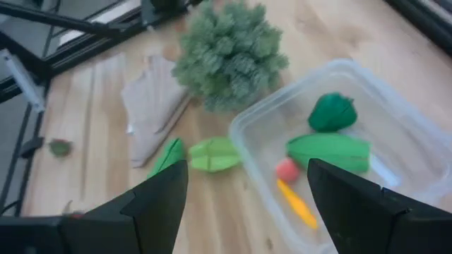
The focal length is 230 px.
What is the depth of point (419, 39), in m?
0.321
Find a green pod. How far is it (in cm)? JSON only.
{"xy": [328, 149], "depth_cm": 24.9}
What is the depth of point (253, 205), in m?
0.294
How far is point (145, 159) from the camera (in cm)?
36.6
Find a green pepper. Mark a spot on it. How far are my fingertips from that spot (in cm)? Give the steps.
Where the fingertips would meet: pixel (249, 167), depth ≈ 10.9 cm
Green pepper: pixel (330, 112), depth ≈ 27.1 cm
Ahead = object depth − fingertip depth = 27.1 − 10.9 = 16.2 cm
Right of the fingertips ≈ 11.3 cm
Down from the fingertips ≈ -3.7 cm
Total distance = √(ahead² + right² + down²) = √(16.2² + 11.3² + (-3.7)²) = 20.1 cm
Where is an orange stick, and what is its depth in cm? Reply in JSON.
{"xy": [296, 203], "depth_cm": 26.4}
